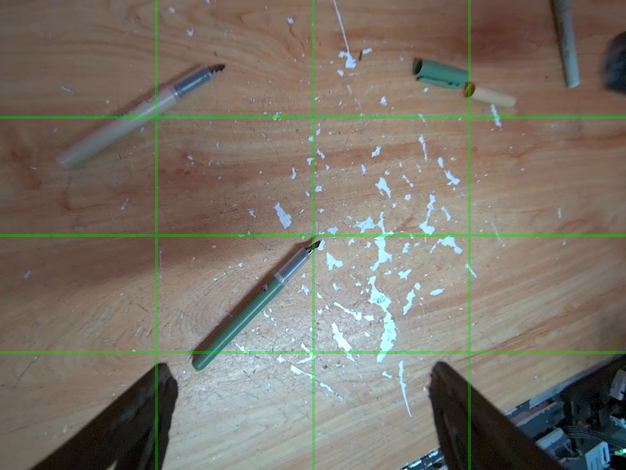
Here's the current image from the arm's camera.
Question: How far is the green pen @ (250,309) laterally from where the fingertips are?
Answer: 3.3 cm left

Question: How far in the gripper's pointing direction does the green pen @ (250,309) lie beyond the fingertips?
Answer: about 8.4 cm

